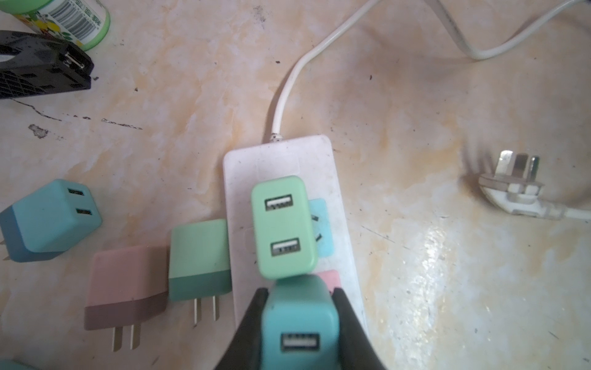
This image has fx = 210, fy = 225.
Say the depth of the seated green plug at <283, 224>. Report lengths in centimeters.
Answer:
I'd say 8.9 centimeters.
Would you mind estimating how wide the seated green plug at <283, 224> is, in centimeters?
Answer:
Just about 2.5 centimeters.
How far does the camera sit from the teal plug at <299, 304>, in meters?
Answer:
Looks like 0.068 meters.
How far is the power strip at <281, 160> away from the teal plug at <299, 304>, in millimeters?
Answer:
About 92 millimeters.
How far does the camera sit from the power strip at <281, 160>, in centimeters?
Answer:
14.3 centimeters from the camera.
